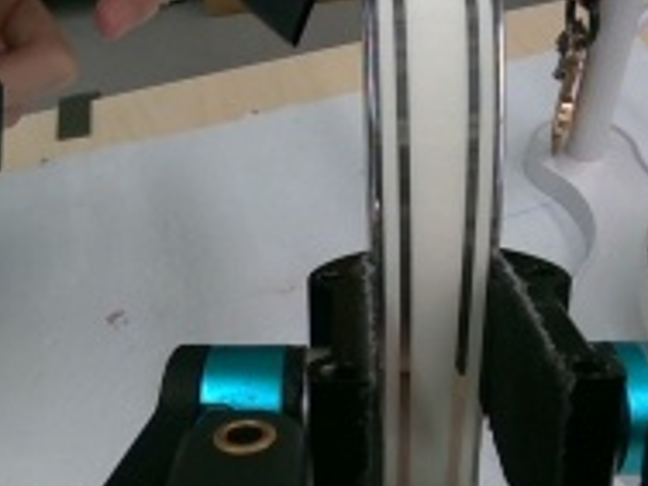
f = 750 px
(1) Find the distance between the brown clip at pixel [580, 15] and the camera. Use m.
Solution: 0.36 m.
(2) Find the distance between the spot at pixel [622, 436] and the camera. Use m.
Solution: 0.07 m.
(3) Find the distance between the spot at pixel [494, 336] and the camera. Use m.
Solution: 0.09 m.
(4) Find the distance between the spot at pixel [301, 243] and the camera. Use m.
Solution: 0.37 m.
